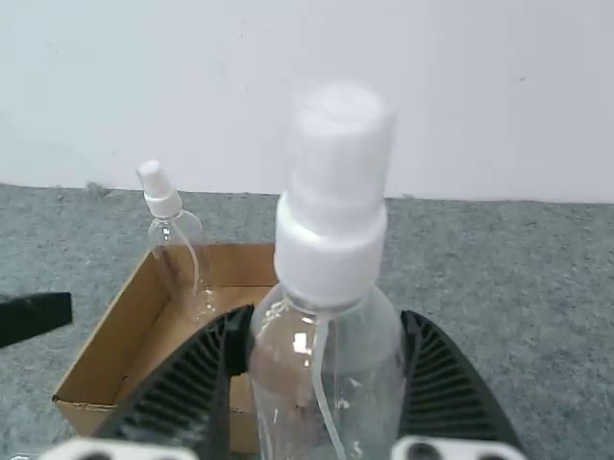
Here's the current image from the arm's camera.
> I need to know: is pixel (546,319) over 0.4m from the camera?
no
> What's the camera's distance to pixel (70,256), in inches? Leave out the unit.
18.5
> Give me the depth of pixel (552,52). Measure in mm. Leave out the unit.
365
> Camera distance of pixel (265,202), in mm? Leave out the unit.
512
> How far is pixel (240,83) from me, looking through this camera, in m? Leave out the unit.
0.451
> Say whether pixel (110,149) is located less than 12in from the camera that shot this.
no
